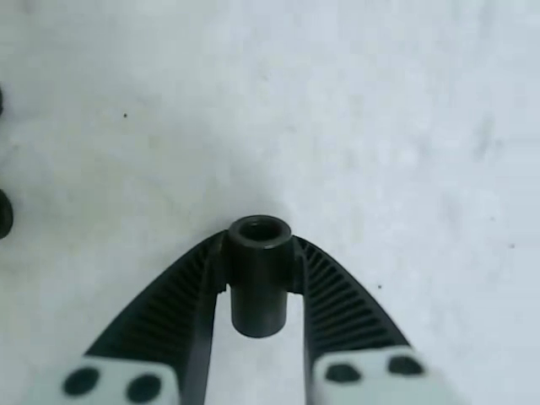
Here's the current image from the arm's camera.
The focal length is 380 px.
The black sleeve at pixel (259, 279) appears at a camera distance of 4.6 in.
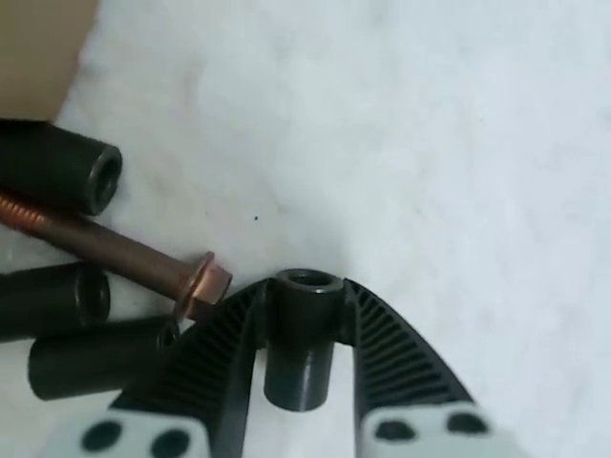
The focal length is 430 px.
The bolt at pixel (105, 245) appears at a camera distance of 4.2 in.
